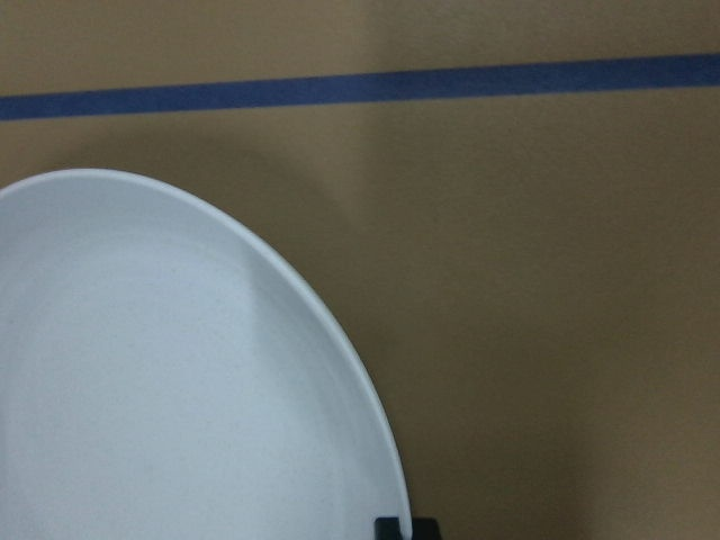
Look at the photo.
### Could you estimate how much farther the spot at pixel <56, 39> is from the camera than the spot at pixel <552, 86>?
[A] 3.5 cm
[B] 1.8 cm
A

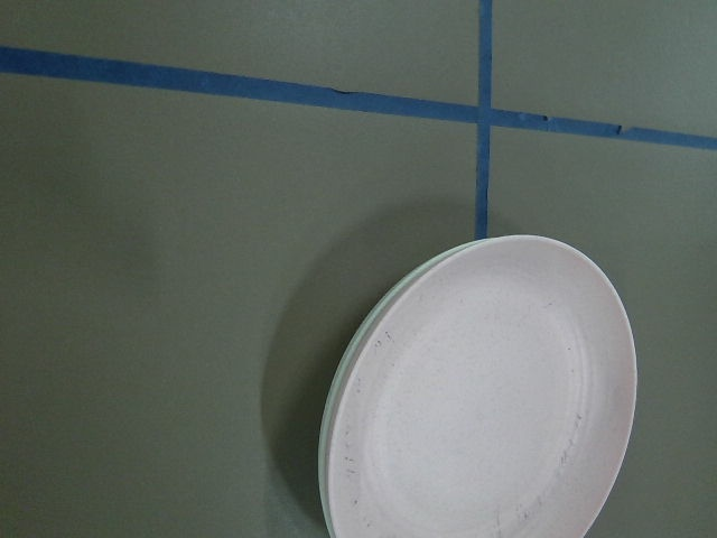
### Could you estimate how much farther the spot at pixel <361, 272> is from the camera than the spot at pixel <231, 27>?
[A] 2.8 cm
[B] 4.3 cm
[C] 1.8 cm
B

